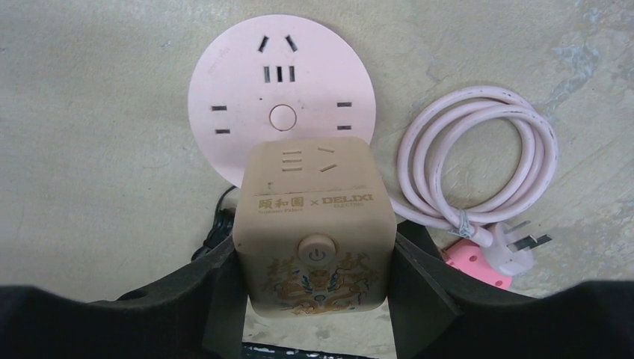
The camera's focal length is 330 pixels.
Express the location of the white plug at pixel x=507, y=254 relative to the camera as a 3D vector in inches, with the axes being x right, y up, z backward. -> 4.8, -1.9, -8.5
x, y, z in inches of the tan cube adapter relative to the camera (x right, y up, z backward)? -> -0.1, -0.6, -4.3
